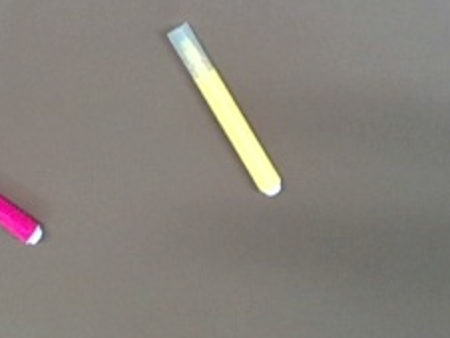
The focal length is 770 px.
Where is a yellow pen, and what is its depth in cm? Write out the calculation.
Pixel: (184, 38)
Edge pixels: (177, 28), (276, 194)
Size in the image = √((276 − 177)² + (194 − 28)²) = 193 px
Actual size ≈ 13.2 cm
Distance from the camera = focal length × actual size ÷ size in the image = 770 × 13.2 ÷ 193 = 52.7 cm
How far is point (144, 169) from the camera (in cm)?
52.2
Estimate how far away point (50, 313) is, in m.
0.55
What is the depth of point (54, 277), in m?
0.54
